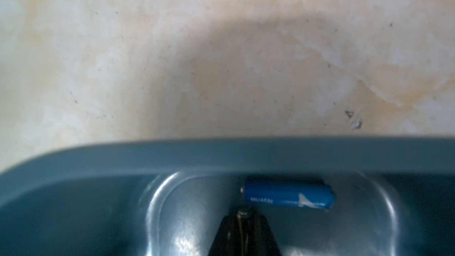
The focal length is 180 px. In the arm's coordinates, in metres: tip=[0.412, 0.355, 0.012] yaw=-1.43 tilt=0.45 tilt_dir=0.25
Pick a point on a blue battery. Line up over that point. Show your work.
Blue battery: at (287, 196)
Where the gripper would land: (245, 229)
Error right in the picture ≈ 0.020 m
Error up in the picture ≈ 0.020 m
Picture right, in the arm's axes = (cos(yaw), sin(yaw)) = (cos(-1.43), sin(-1.43)) = (0.140, -0.990)
Picture up, in the arm's axes = (-sin(yaw), cos(yaw)) = (0.990, 0.140)
Move = error right × picture right + error up × picture up = 0.020 × (0.140, -0.990) + 0.020 × (0.990, 0.140) = (0.023, -0.017) m
Target = tip + move = (0.412, 0.355) + (0.023, -0.017) = (0.435, 0.338) m
Distance to move = √(0.023² + (-0.017)²) = 0.029 m
Lined up before moving (within 0.02 m)? 0.029 ≥ 0.02, so no
